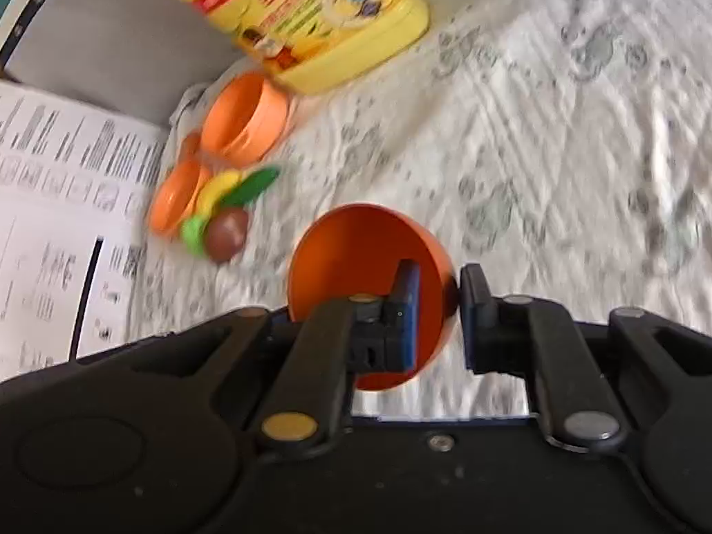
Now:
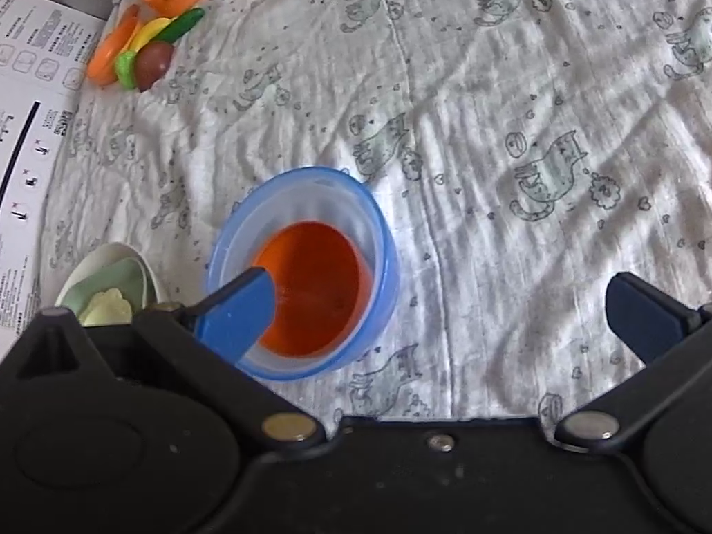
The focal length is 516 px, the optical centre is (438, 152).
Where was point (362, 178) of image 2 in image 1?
hidden
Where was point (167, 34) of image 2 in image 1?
[238, 198]
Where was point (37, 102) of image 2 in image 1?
[99, 238]
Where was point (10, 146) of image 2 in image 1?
[76, 294]
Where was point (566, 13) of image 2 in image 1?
out of view
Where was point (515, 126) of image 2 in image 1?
hidden
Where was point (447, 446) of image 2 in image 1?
on the gripper
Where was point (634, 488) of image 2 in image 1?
on the gripper
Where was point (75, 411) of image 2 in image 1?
on the gripper
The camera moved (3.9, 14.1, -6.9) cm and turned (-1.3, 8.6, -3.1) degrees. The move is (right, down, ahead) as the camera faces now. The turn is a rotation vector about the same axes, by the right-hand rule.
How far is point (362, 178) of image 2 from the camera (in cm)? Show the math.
Match in image 1: hidden, so can't triangulate
Depth ≈ 29.3 cm
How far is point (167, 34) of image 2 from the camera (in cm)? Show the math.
Match in image 1: (238, 198)
Lens distortion: too large to triangulate
Depth ≈ 47.2 cm
